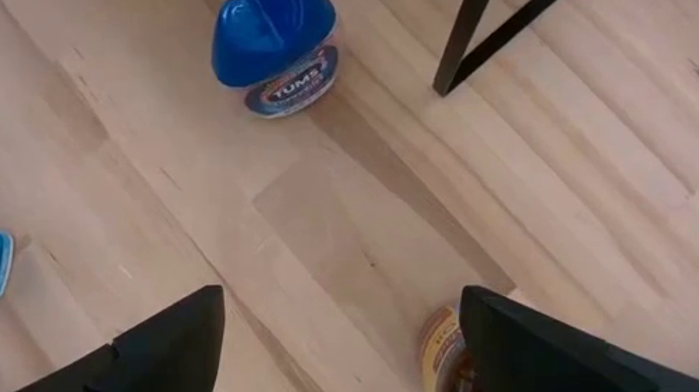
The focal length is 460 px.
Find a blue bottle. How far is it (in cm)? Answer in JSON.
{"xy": [274, 47], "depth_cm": 22.4}
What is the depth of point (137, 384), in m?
0.06
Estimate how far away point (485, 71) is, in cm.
29.3
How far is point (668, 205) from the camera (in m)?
0.27
